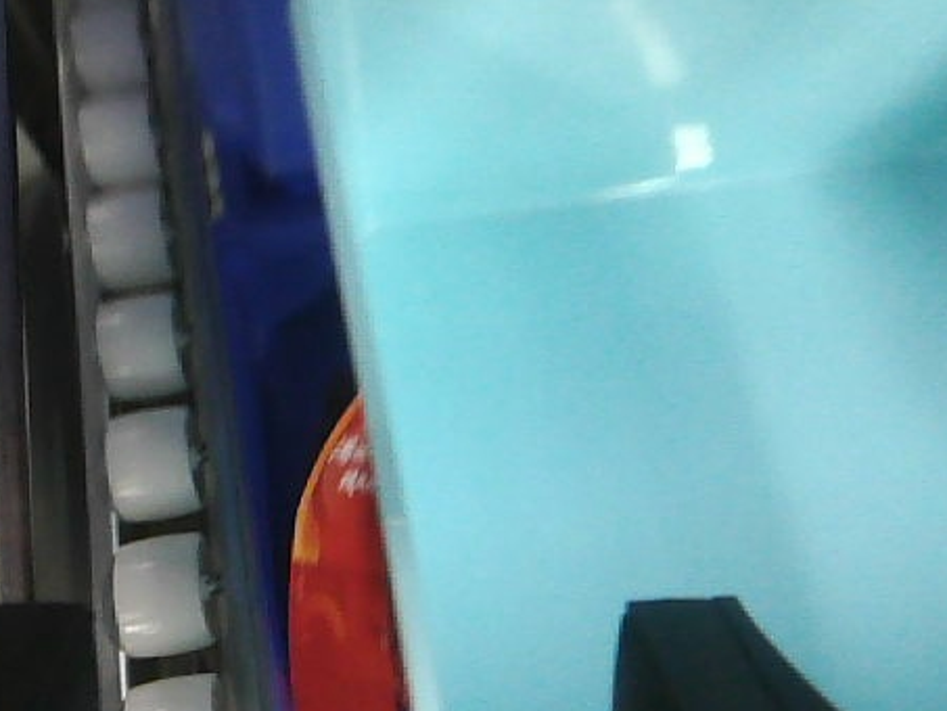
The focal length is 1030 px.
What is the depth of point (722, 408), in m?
0.282
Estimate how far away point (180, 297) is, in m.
0.315
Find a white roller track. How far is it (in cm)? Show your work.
Position in the image: (149, 482)
Edges: (144, 413), (159, 519)
Apparent size = sqrt((159 - 144)**2 + (519 - 413)**2) = 107 px
True size ~ 3.2 cm
Distance = focal length * true size / apparent size = 1030 * 3.2 / 107 = 30.8 cm
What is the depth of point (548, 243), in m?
0.300
